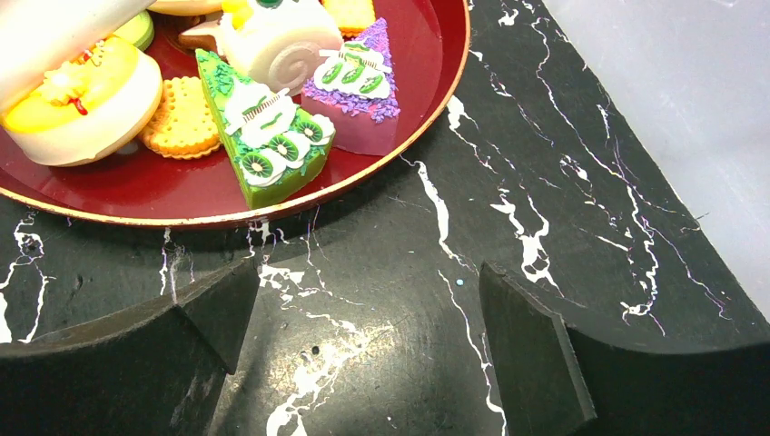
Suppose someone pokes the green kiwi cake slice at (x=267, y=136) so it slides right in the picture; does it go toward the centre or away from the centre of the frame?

toward the centre

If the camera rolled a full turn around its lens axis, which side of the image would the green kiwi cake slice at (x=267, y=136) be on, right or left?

left

